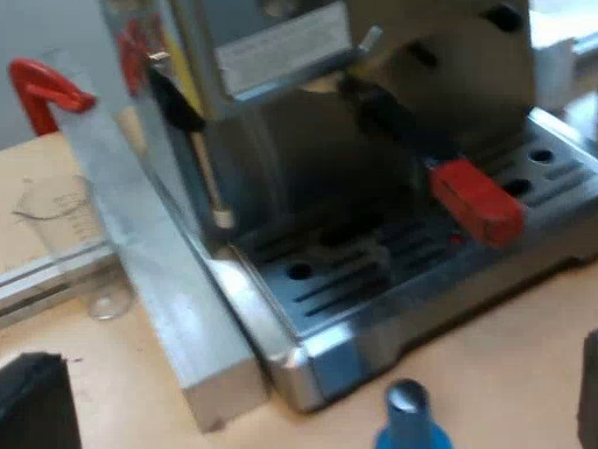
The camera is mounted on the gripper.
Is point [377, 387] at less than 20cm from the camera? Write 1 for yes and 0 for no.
0
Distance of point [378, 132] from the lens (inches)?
Point [378, 132] sits about 15.4in away.
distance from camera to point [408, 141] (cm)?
36.4cm from the camera.
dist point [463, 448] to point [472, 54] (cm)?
The distance is about 29.4cm.
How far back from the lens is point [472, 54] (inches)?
About 21.6in from the camera.
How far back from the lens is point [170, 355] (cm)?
Around 47.2cm.
